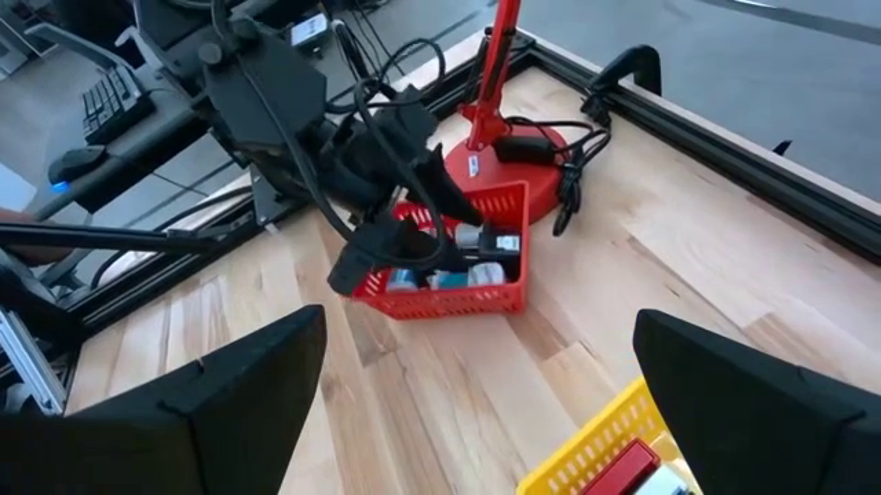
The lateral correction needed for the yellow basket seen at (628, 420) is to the right.
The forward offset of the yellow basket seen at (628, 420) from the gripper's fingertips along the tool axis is 110 mm.
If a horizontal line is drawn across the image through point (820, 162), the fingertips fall below it.
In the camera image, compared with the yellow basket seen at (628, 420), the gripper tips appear higher.
